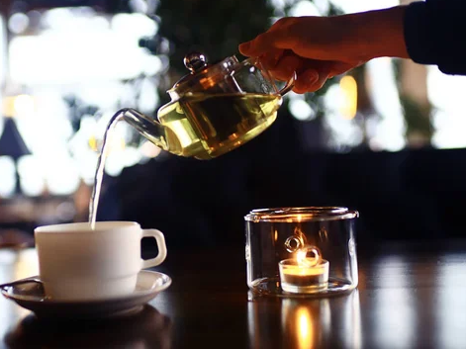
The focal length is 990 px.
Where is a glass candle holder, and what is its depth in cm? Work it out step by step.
Location: (301, 251)
Endpoints: (246, 252), (355, 250)
Size in the image = sqrt((355 - 246)^2 + (252 - 250)^2) = 109 px
Actual size: about 10.3 cm
Distance = focal length * actual size / size in the image = 990 * 10.3 / 109 = 93.6 cm
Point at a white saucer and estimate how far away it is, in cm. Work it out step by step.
Location: (88, 306)
Endpoints: (5, 297), (171, 283)
Size in the image = sqrt((171 - 5)^2 + (297 - 283)^2) = 167 px
Actual size: about 14.5 cm
Distance = focal length * actual size / size in the image = 990 * 14.5 / 167 = 86.0 cm
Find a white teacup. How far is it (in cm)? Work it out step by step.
Location: (93, 258)
Endpoints: (39, 265), (166, 250)
Size in the image = sqrt((166 - 39)^2 + (265 - 250)^2) = 128 px
Actual size: about 11.3 cm
Distance = focal length * actual size / size in the image = 990 * 11.3 / 128 = 87.4 cm
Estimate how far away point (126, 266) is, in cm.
88.2
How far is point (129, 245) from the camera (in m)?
0.886
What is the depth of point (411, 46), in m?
1.050
